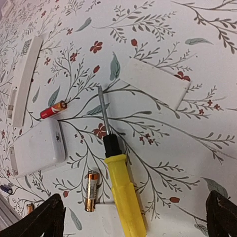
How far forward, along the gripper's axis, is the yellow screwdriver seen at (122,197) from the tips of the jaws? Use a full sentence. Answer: Depth-wise, along the approach, the yellow screwdriver seen at (122,197) lies in front of the fingers by 22 millimeters.
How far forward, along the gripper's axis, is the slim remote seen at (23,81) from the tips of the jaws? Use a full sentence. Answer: Depth-wise, along the approach, the slim remote seen at (23,81) lies in front of the fingers by 159 millimeters.
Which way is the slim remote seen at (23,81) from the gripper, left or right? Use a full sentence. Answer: The slim remote seen at (23,81) lies to the gripper's left.
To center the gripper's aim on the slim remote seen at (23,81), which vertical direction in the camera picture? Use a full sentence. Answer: Per the wrist feed, pointing the jaws at the slim remote seen at (23,81) needs a move up.
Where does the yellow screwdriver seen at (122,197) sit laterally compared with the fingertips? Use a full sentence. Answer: The side-to-side move that centers the gripper on the yellow screwdriver seen at (122,197) is 10 millimeters to the left.
